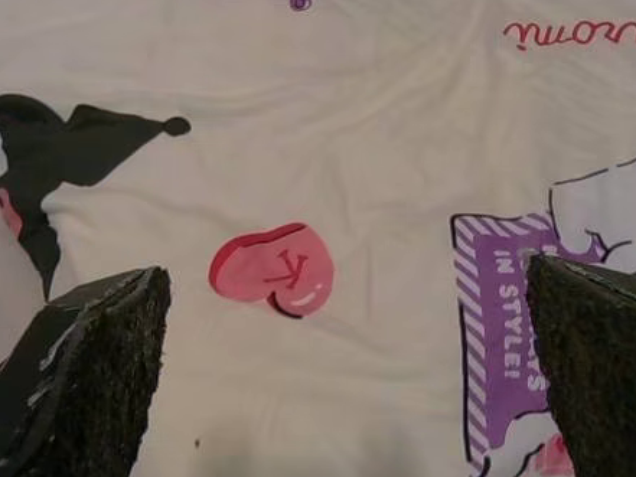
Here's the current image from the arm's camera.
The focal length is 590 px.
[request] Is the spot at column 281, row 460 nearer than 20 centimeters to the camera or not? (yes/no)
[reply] no
